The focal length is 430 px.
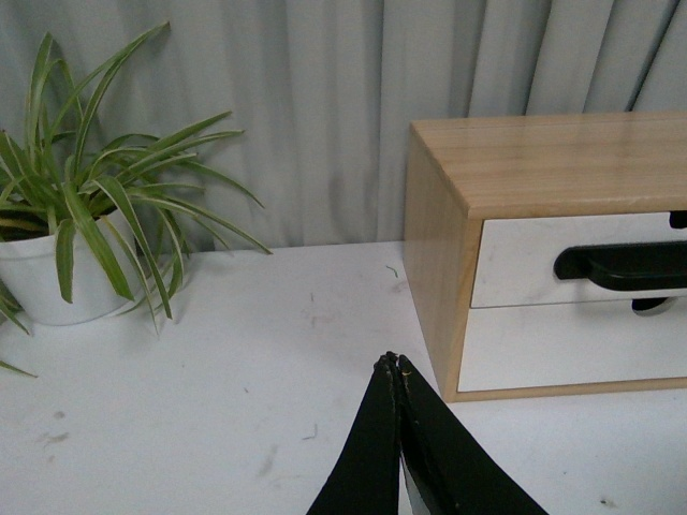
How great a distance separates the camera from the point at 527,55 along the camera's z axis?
1.784 feet

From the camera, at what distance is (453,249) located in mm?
346

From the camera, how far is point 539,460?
1.176 feet

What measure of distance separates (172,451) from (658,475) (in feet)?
1.344

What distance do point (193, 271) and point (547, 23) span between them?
22.33 inches

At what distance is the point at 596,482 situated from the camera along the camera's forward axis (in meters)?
0.342

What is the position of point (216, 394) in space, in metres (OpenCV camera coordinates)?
(-0.129, 0.133, 0.434)

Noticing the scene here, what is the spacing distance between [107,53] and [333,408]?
1.603ft

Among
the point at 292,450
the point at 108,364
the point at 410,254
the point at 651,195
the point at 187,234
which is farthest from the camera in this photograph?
the point at 187,234

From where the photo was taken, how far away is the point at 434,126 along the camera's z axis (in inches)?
19.26

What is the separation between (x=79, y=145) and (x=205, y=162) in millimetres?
149

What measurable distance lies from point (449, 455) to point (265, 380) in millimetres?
405

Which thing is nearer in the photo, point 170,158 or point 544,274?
point 544,274

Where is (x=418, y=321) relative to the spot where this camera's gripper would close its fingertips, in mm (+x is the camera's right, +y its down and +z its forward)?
(82, 49, 419)

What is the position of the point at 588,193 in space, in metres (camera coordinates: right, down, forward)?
(0.178, -0.051, 0.309)

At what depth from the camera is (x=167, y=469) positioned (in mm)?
365

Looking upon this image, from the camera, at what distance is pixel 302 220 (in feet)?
2.175

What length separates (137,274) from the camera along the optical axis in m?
0.499

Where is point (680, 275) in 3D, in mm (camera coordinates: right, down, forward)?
(236, 8, 298)

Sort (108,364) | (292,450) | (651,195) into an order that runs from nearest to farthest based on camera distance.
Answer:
1. (651,195)
2. (292,450)
3. (108,364)

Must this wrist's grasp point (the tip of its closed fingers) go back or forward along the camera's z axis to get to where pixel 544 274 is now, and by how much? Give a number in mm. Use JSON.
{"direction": "forward", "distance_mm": 228}

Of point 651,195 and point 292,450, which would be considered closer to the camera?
point 651,195

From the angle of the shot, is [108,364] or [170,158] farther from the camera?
[170,158]

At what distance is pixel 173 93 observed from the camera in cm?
54.9

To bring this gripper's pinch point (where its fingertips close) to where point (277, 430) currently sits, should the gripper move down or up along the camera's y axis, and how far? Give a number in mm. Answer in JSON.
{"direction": "down", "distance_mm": 134}

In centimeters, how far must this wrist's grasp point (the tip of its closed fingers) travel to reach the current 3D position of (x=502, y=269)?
25.2

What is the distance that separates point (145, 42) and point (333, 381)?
458 millimetres
